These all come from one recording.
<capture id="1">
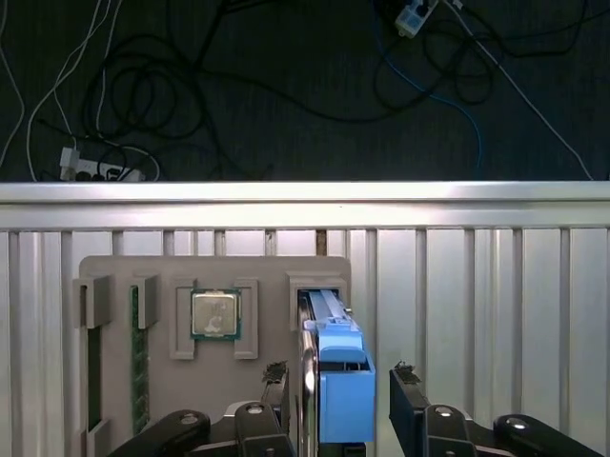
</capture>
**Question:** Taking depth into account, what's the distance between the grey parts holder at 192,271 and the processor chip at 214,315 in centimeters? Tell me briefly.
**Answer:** About 3.8 cm apart.

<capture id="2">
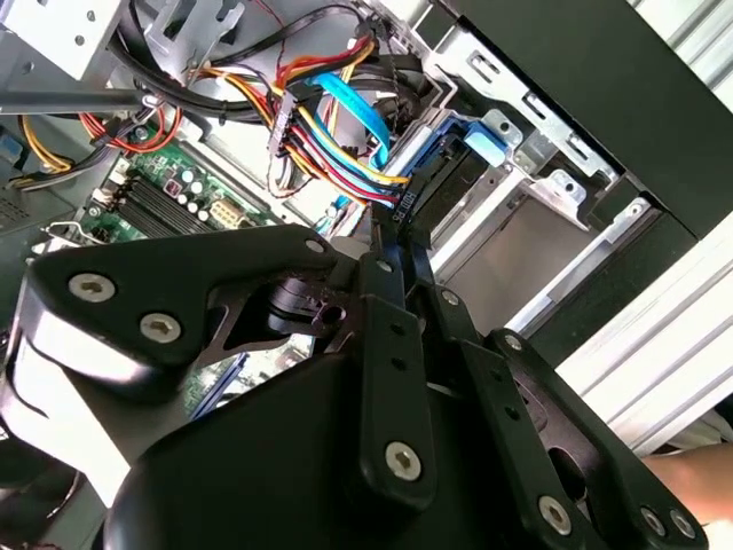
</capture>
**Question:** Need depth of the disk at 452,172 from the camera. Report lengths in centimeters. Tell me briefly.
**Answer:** Somewhere near 18.9 cm.

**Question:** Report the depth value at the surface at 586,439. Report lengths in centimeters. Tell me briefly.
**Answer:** Roughly 9.5 cm from the viewpoint.

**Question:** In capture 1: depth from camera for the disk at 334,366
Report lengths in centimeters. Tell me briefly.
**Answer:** 14.1 cm or so.

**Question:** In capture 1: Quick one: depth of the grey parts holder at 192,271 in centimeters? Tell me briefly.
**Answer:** That's 28.3 cm.

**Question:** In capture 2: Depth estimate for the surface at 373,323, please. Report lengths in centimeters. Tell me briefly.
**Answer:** Depth: 9.0 cm.

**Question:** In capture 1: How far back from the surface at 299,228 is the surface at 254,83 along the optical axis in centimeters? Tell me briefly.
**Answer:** Something like 80.4 cm.

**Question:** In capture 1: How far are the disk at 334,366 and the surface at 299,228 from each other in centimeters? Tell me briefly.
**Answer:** It's about 16.4 cm.

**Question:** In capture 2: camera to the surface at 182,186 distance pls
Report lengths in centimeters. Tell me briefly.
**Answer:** Maybe 33.8 cm.

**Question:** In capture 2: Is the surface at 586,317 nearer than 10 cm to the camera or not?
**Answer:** nope

